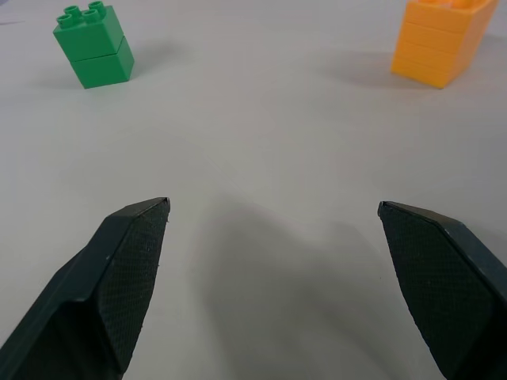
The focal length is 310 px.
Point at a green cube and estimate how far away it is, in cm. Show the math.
Pixel: (109, 69)
Edge pixels: (79, 80), (132, 56)
Size in pixels = √((132 − 79)² + (80 − 56)²) = 58 px
True size ≈ 4.1 cm
Distance from the camera = focal length × true size / size in pixels = 310 × 4.1 / 58 = 21.9 cm
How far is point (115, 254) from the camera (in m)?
0.06
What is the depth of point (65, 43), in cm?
19.9
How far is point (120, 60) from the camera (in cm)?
20.8
